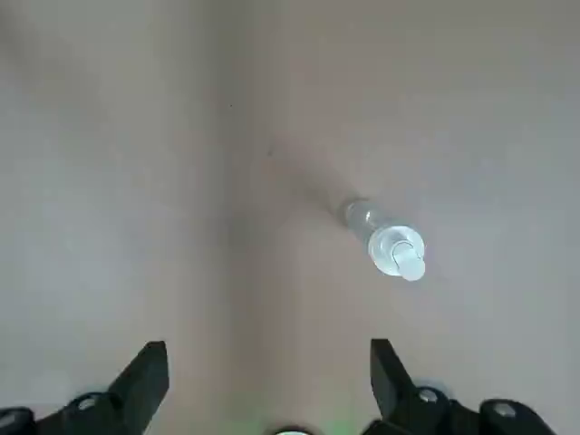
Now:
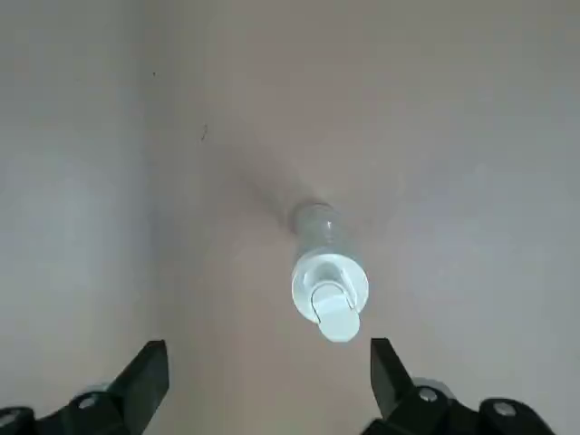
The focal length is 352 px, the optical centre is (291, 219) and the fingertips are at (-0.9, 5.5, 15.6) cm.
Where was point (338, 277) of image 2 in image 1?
[406, 239]
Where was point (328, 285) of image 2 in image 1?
[402, 244]
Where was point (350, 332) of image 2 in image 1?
[420, 272]
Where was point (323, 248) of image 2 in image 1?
[388, 225]
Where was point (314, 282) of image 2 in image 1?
[389, 245]
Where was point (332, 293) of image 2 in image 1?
[406, 248]
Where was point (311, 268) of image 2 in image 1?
[385, 237]
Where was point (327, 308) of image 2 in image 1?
[404, 257]
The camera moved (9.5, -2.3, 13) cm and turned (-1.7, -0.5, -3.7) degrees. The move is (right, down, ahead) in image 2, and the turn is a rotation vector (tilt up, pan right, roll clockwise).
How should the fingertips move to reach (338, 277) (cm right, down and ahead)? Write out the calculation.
Same point in image 1: (406, 239)
Lens distortion: small
Without the rotation = (406, 239) rotated by (1.7, 0.5, 3.7) degrees = (408, 236)
Disparity in x = 408 − 338 = 70 px
Pixels from centre = 408 − 291 = 117 px
Depth = (focal length × move right − pixels from centre × move ahead) ÷ disparity = (352 × 9.5 − 117 × 13) ÷ 70 = (3344 − 1521) ÷ 70 = 1823 ÷ 70 = 26.0 cm
Right of the camera = (x − centre x) × depth ÷ focal length = (338 − 291) × 26.0 ÷ 352 = 3.5 cm
Down from the camera = (y − centre y) × depth ÷ focal length = (277 − 219) × 26.0 ÷ 352 = 4.3 cm
From the fingertips = (right, down, depth) − fingertips = (3.5, 4.3, 26.0) − (-0.9, 5.5, 15.6) = (4.4, -1.2, 10.4) cm
Between the fingers? no
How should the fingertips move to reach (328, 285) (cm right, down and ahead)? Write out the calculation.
Same point in image 1: (402, 244)
Lens distortion: small
Without the rotation = (402, 244) rotated by (1.7, 0.5, 3.7) degrees = (404, 241)
Disparity in x = 404 − 328 = 76 px
Pixels from centre = 404 − 291 = 113 px
Depth = (focal length × move right − pixels from centre × move ahead) ÷ disparity = (352 × 9.5 − 113 × 13) ÷ 76 = (3344 − 1469) ÷ 76 = 1875 ÷ 76 = 24.7 cm
Right of the camera = (x − centre x) × depth ÷ focal length = (328 − 291) × 24.7 ÷ 352 = 2.6 cm
Down from the camera = (y − centre y) × depth ÷ focal length = (285 − 219) × 24.7 ÷ 352 = 4.6 cm
From the fingertips = (right, down, depth) − fingertips = (2.6, 4.6, 24.7) − (-0.9, 5.5, 15.6) = (3.5, -0.9, 9.1) cm
Between the fingers? no
